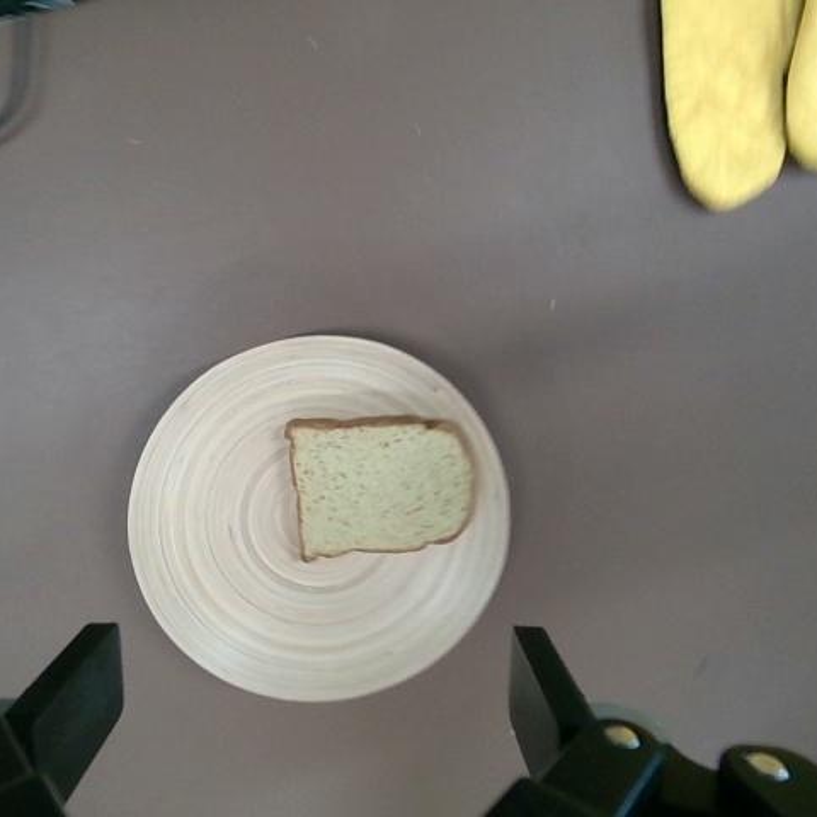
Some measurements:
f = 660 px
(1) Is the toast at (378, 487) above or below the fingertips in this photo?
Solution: Above.
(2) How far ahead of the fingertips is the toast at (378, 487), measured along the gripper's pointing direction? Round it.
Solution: Around 0.36 m.
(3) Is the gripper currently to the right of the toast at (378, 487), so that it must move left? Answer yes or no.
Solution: No.
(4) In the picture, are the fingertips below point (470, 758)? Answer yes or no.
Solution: No.
